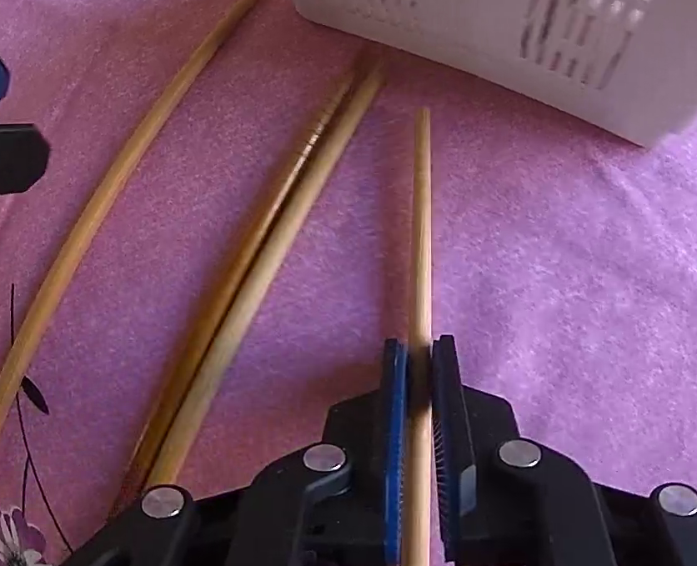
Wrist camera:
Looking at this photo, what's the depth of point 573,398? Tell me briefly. The z-distance from the camera to point 573,398 is 4.9 inches.
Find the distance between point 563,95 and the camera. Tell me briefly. From the lens, point 563,95 is about 5.0 inches away.
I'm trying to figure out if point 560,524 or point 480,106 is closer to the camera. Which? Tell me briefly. Depth-wise, of point 560,524 and point 480,106, the nearer is point 560,524.
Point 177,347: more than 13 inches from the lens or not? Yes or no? no
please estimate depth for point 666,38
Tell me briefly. Point 666,38 has a depth from the camera of 3.3 inches.
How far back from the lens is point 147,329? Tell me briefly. Looking through the camera, point 147,329 is about 5.8 inches away.
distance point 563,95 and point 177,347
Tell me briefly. The distance separating point 563,95 and point 177,347 is roughly 5.2 inches.
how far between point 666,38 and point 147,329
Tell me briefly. The straight-line distance between point 666,38 and point 147,329 is 6.2 inches.
